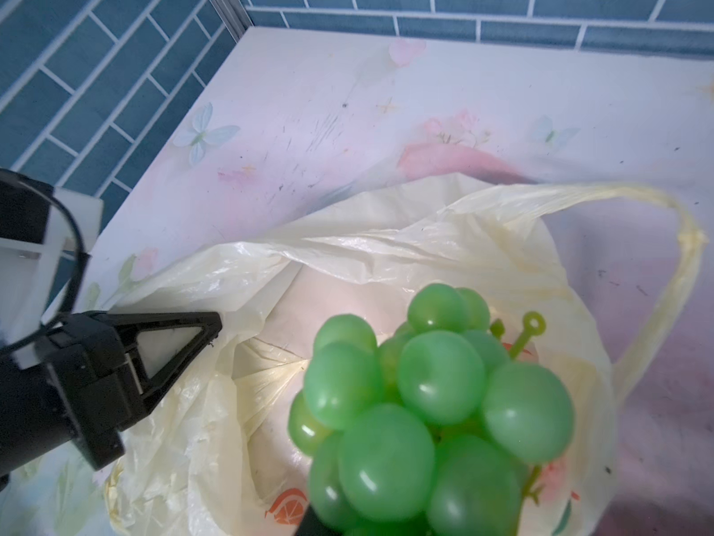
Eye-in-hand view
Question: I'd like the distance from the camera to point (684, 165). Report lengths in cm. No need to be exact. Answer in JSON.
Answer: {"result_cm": 25}

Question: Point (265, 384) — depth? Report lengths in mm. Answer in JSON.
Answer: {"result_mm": 298}

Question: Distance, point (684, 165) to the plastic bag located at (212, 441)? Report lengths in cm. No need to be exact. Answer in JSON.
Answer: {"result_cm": 46}

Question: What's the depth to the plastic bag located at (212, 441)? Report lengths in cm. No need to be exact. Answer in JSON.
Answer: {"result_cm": 23}

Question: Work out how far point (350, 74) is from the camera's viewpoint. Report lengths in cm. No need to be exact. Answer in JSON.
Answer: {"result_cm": 44}

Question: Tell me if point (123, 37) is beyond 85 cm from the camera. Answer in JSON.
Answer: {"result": false}

